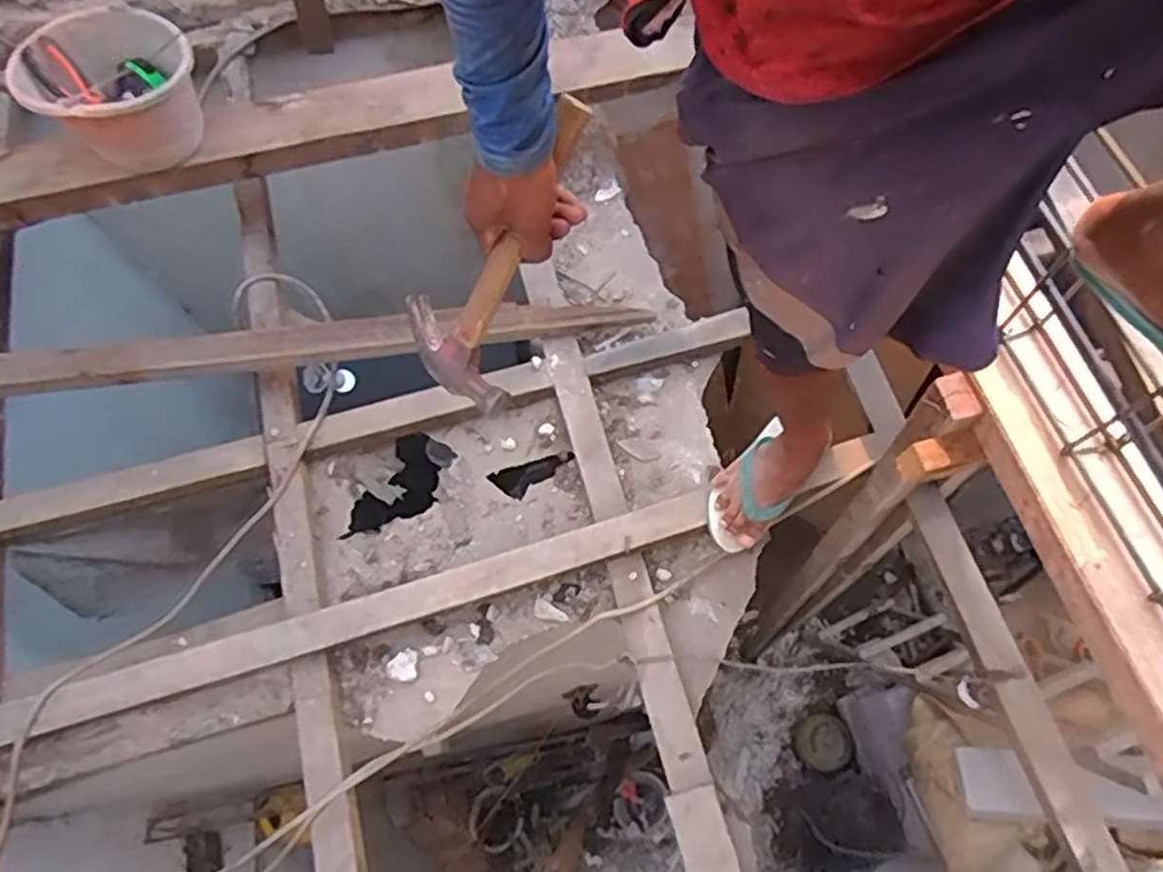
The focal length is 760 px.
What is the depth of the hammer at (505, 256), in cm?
64.3
